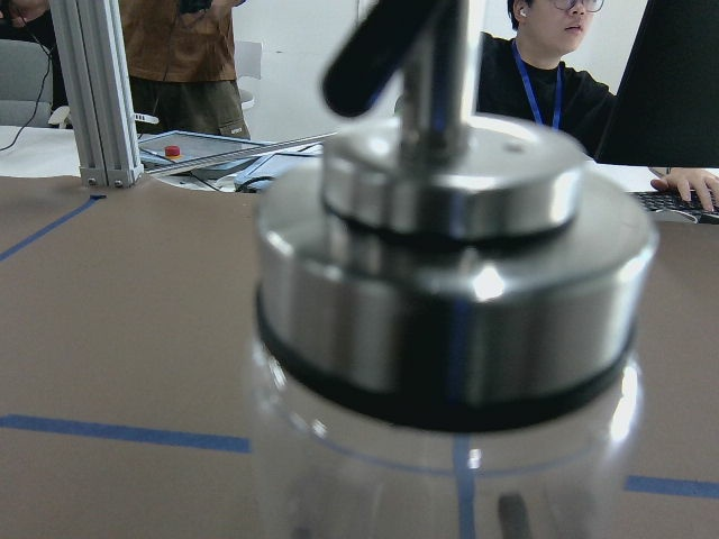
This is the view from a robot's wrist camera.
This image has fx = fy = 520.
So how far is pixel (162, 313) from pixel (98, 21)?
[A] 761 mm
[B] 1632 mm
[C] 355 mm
C
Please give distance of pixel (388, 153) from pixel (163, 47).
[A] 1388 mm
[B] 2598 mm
A
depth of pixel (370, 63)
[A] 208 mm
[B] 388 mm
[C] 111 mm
A
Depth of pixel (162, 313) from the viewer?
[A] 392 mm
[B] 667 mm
A
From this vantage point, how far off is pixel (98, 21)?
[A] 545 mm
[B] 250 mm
A
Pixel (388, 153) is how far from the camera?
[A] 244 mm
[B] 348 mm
B
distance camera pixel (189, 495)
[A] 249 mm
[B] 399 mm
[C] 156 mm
A
